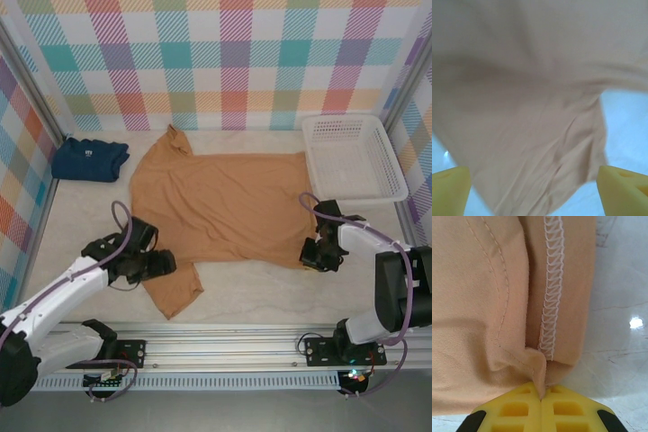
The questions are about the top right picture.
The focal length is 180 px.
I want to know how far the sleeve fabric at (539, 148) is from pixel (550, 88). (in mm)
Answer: 60
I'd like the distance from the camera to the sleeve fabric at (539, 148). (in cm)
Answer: 17.4
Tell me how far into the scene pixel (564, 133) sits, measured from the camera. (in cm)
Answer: 18.0
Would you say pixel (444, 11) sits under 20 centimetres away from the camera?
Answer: Yes.
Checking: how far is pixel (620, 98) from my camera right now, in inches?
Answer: 7.7
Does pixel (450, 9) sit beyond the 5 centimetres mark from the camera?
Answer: Yes.
